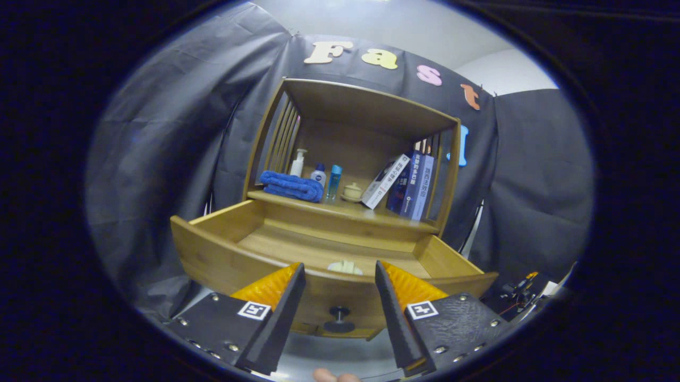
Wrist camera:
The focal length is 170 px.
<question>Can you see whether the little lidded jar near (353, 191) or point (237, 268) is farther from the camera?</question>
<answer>the little lidded jar near (353, 191)</answer>
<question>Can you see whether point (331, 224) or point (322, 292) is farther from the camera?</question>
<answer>point (331, 224)</answer>
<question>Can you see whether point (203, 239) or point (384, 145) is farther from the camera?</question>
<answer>point (384, 145)</answer>
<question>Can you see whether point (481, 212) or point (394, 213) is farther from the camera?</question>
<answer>point (481, 212)</answer>
